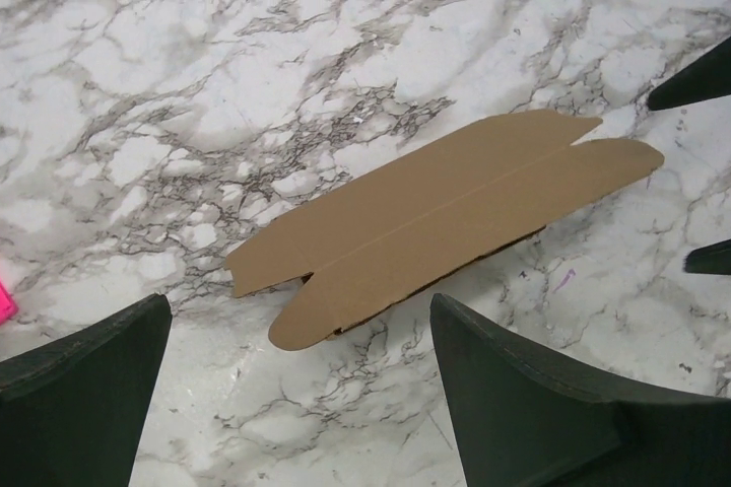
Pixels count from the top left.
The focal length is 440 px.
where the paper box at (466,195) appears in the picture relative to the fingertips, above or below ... above
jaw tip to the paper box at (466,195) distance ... 14.3cm
